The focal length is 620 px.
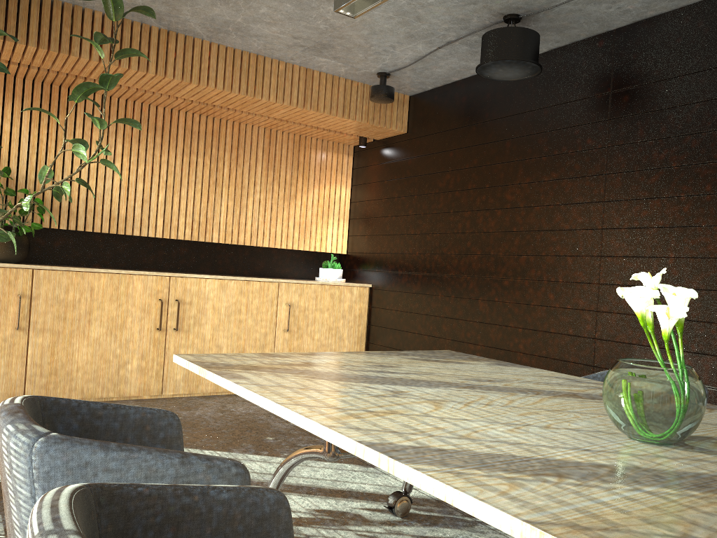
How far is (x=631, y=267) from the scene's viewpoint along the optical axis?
15.5ft

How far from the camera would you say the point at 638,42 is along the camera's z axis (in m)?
4.80

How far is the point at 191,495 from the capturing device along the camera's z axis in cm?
141

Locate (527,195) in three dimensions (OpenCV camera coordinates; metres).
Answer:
(1.54, -0.67, 5.64)

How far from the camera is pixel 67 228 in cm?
648

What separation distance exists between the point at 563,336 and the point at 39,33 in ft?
16.6

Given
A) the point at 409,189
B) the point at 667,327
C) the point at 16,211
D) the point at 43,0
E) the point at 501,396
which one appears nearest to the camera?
the point at 667,327

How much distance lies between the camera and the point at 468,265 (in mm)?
6236

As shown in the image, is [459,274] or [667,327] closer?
[667,327]

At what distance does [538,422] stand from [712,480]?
600 millimetres

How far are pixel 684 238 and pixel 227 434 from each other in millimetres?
3803

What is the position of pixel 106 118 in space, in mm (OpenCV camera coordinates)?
(-2630, -1565, 6469)

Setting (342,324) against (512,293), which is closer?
(512,293)

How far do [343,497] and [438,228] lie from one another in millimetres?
3484

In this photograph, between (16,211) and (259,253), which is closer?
(16,211)

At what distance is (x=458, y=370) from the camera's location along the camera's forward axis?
3.16 meters

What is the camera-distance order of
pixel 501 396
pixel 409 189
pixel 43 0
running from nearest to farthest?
pixel 501 396
pixel 43 0
pixel 409 189

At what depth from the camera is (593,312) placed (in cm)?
500

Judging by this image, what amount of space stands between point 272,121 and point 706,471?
6236 mm

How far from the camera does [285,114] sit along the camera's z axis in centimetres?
673

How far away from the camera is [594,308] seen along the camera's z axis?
4.99 m

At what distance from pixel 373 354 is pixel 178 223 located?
13.4 ft

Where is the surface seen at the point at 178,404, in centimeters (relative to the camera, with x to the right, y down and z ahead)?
(-176, 132, 606)
